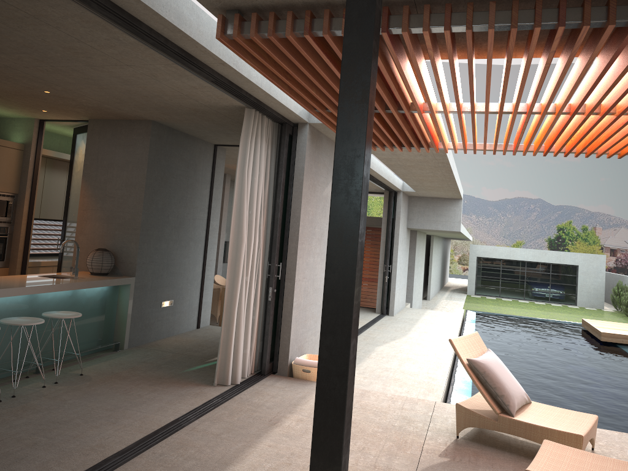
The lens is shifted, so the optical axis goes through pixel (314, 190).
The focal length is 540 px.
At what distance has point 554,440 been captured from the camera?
4243 mm

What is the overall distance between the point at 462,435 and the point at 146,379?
3.16 meters

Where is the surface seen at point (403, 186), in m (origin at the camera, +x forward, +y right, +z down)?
(14.32, 2.36, -0.10)

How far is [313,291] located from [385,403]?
74.7 inches

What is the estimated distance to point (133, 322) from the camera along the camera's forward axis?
6957 mm

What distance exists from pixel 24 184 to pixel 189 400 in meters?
4.38

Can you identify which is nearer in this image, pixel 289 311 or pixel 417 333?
pixel 289 311

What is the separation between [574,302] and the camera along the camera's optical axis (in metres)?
28.4

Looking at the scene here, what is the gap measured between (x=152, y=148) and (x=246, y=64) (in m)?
2.93

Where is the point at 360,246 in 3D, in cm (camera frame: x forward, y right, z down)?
(211, 18, 22)

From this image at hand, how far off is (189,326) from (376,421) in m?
4.17

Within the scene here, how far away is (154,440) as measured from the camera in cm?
408

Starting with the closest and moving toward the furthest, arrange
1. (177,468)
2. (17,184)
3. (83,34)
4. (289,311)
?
(177,468)
(83,34)
(289,311)
(17,184)

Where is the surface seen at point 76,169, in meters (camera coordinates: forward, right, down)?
(7.96, -3.48, -0.30)

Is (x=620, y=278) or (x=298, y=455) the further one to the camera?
(x=620, y=278)

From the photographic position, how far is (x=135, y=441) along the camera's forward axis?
401 centimetres

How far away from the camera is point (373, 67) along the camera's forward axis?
217cm

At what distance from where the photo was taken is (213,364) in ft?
21.1

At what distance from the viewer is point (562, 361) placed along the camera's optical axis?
9.97m

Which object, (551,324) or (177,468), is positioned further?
(551,324)

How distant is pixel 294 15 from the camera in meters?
3.17

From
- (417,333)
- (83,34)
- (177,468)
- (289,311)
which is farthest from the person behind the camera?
(417,333)

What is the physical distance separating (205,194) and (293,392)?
12.7 ft
